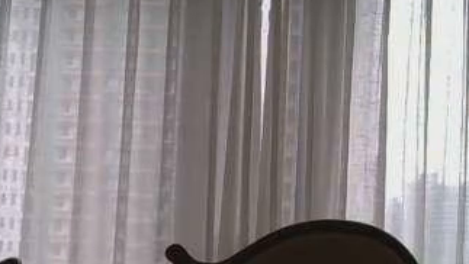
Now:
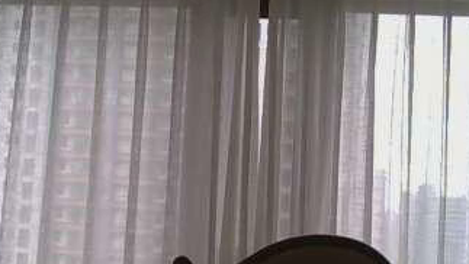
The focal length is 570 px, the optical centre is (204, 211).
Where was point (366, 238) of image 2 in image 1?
[379, 224]
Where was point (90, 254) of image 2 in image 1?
[78, 243]
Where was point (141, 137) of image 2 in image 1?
[133, 115]
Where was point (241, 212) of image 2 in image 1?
[242, 197]
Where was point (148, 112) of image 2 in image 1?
[140, 88]
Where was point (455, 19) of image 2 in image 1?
out of view
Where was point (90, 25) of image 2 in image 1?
out of view
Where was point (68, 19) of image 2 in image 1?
out of view
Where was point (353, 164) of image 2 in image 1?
[364, 144]
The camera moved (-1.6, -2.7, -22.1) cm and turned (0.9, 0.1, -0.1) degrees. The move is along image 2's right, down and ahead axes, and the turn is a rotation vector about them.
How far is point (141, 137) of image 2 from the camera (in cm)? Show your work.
In image 1: (133, 115)
Lens distortion: small
Without the rotation = (133, 115) rotated by (-0.9, -0.1, 0.1) degrees = (132, 124)
Shift in y = 124 - 137 = -13 px
Pixels from centre = 124 - 211 = -87 px
Depth = (focal length × move down - pixels from centre × move ahead) / shift = (570 × (-2.7) - (-87) × (-22.1)) / (-13) = (-1539 - 1922.7) / (-13) = -3461.7 / (-13) = 266.3 cm
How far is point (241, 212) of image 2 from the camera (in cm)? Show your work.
In image 1: (242, 197)
Lens distortion: small
Without the rotation = (242, 197) rotated by (-0.9, -0.1, 0.1) degrees = (241, 206)
Shift in y = 206 - 212 = -6 px, too small to triangulate
Estimated depth ≈ 266.8 cm
